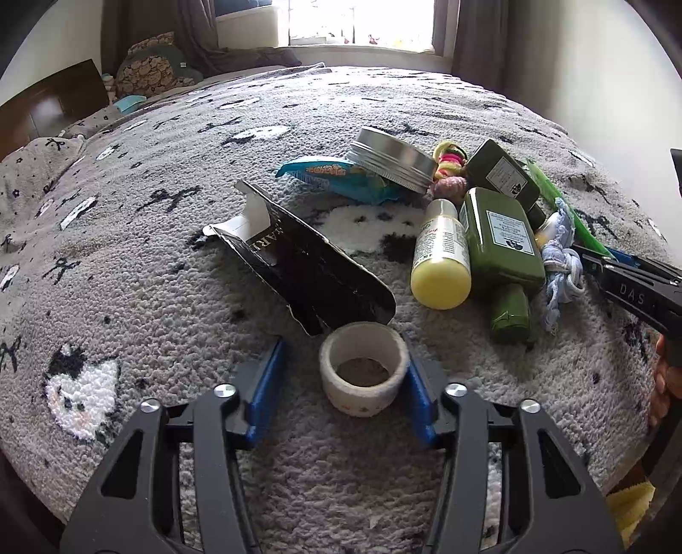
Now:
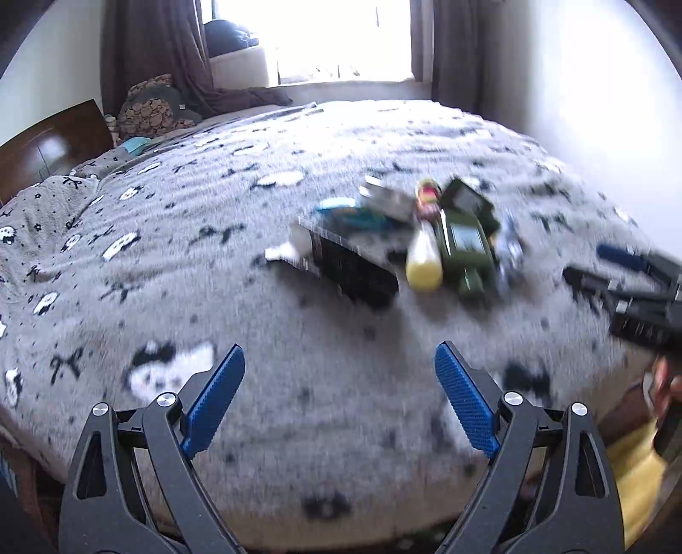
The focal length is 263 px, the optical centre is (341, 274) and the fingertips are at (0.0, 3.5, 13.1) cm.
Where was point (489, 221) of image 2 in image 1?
[533, 211]
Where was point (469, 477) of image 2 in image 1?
out of view
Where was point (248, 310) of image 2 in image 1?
[165, 315]
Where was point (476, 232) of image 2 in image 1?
[521, 226]
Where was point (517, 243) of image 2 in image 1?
[573, 248]
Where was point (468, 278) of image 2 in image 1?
[508, 298]
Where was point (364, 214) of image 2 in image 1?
[356, 177]
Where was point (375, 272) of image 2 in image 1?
[360, 277]
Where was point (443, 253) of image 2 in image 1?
[473, 253]
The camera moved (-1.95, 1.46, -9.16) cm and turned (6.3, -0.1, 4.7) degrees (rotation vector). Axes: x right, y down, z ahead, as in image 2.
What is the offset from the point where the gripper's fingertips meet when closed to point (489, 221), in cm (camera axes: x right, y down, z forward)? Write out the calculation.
In image 1: (533, 211)
Lens distortion: too large to triangulate
Depth by eye ≈ 26.6 cm
Right of the camera ≈ 17.2 cm
Down from the camera ≈ -6.2 cm
Offset = (right, down, depth) - fingertips = (17.2, -6.2, 26.6) - (0.0, 3.5, 13.1) = (17.2, -9.7, 13.5) cm
Between the fingers? no
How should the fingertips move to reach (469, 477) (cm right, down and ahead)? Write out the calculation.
In image 1: out of view, so can't triangulate
Depth by eye ≈ 11.9 cm
Right of the camera ≈ 8.5 cm
Down from the camera ≈ 13.5 cm
Offset = (right, down, depth) - fingertips = (8.5, 13.5, 11.9) - (0.0, 3.5, 13.1) = (8.5, 10.0, -1.2) cm
Between the fingers? no
